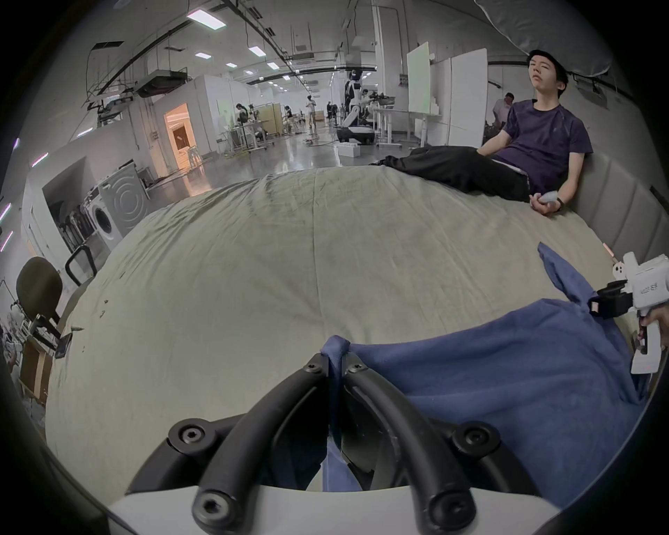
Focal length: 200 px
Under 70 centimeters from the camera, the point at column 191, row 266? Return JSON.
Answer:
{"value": true}
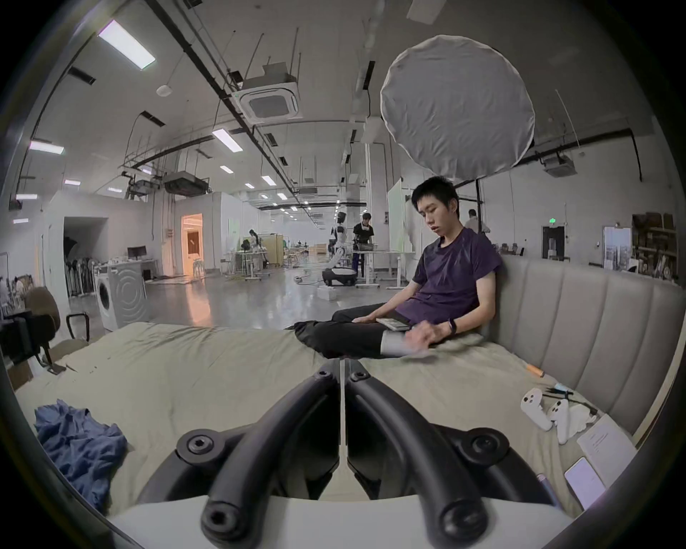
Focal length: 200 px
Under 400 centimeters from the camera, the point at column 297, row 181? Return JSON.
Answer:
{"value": false}
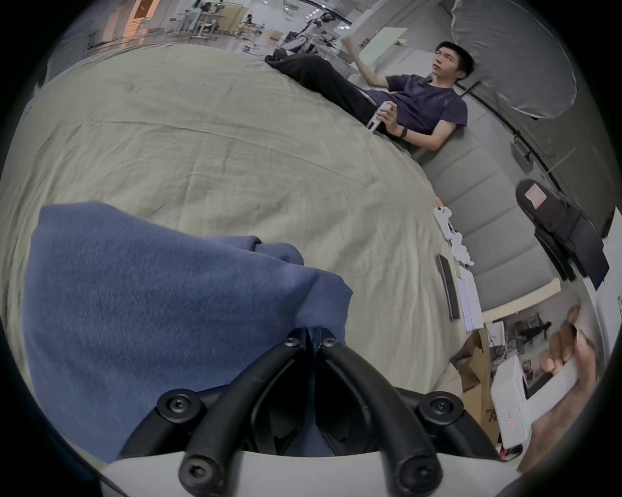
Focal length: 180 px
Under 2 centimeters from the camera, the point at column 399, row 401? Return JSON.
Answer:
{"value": false}
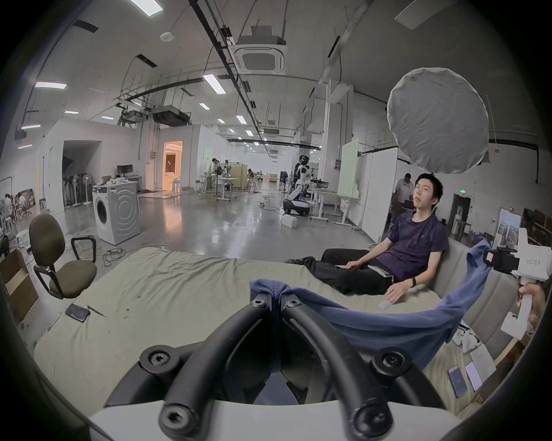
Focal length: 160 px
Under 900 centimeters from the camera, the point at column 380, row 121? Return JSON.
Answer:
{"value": true}
